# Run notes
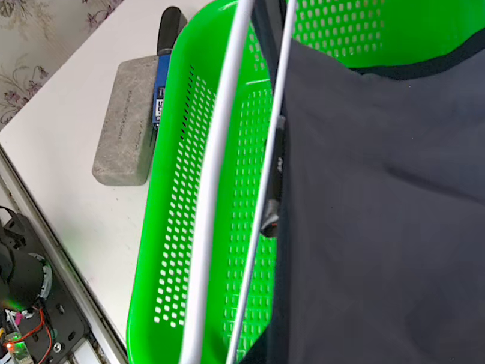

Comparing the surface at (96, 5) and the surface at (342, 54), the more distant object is the surface at (96, 5).
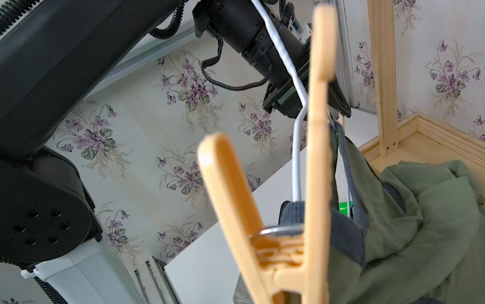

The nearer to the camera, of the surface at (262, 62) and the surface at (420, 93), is the surface at (262, 62).
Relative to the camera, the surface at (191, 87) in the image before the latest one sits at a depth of 42 centimetres.
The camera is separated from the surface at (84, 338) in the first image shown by 41 centimetres.
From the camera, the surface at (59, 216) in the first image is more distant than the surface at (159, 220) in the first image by 15 centimetres.
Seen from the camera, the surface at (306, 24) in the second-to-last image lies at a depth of 43 centimetres.
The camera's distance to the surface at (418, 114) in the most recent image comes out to 64 centimetres.
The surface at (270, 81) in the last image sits 35 centimetres from the camera.
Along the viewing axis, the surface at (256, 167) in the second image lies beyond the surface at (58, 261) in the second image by 54 centimetres.
